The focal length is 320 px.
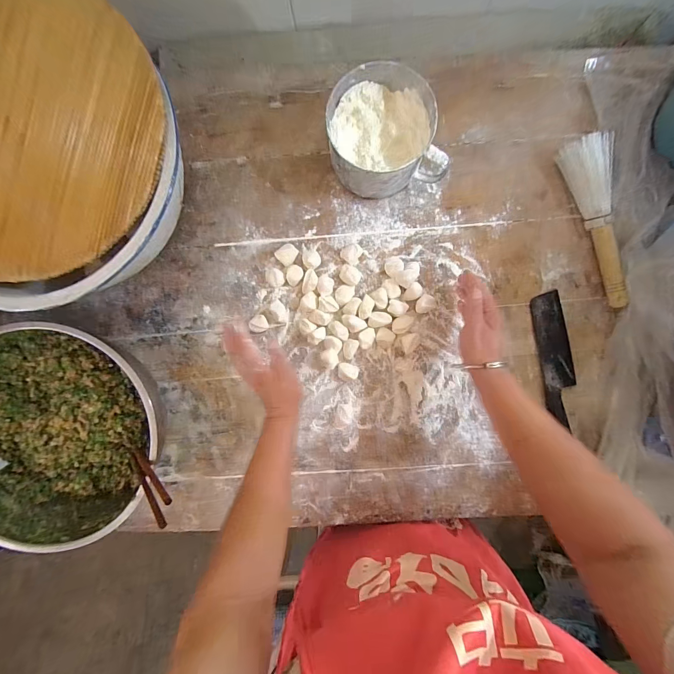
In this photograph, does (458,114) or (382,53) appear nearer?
(458,114)

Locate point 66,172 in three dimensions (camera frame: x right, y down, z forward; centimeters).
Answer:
(-32.4, -19.7, 37.8)

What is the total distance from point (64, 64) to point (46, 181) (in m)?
0.137

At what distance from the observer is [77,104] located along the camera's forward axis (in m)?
0.373

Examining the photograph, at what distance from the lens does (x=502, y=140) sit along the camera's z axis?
19.72 inches

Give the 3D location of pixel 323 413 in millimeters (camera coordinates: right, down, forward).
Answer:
(-22, 126, 522)

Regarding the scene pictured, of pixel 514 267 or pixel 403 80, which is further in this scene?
pixel 514 267

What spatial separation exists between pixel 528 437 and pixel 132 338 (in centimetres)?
59.3

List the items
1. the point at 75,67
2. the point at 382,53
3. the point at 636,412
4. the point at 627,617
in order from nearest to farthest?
the point at 627,617 < the point at 75,67 < the point at 636,412 < the point at 382,53

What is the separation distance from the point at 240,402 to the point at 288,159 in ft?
1.328

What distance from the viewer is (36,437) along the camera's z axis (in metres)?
0.464

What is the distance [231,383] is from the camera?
1.725 feet

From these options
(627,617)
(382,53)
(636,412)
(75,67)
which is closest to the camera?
(627,617)

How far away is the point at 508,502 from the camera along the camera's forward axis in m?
0.522

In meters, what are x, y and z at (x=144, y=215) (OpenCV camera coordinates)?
(-0.233, -0.146, 0.382)

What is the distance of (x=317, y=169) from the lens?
1.664ft

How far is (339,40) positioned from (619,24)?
48.0cm

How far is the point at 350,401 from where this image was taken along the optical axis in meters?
0.521

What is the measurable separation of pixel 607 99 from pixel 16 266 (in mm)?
858

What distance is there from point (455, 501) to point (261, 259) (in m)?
0.512

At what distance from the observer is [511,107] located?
1.610 ft

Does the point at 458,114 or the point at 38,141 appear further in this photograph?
the point at 458,114

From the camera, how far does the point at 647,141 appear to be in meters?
0.470
